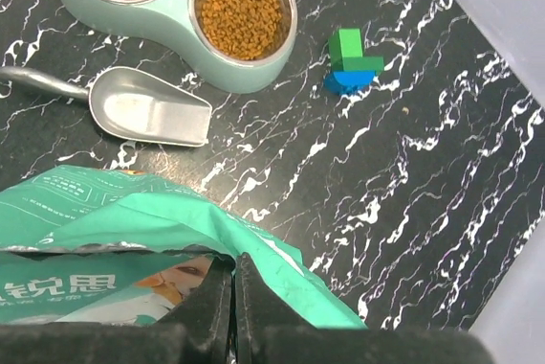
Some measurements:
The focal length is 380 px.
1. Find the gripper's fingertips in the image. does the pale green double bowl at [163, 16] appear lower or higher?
higher
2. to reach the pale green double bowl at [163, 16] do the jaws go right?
no
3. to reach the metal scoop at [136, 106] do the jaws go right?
no
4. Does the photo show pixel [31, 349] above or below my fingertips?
below
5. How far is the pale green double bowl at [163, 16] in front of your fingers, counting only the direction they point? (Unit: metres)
around 0.361 metres
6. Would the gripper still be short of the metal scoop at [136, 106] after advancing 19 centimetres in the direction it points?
yes
